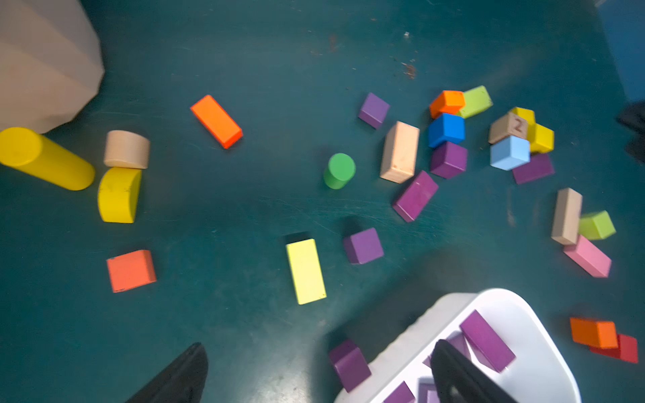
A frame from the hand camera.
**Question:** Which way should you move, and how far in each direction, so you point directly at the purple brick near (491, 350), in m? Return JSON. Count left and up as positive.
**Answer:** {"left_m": -0.198, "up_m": -0.154}

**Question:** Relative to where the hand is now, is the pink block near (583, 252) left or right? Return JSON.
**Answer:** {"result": "right"}

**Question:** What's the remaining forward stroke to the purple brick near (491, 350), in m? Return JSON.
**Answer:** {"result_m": 0.103}

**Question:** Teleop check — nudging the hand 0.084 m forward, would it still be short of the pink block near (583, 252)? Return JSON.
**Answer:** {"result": true}

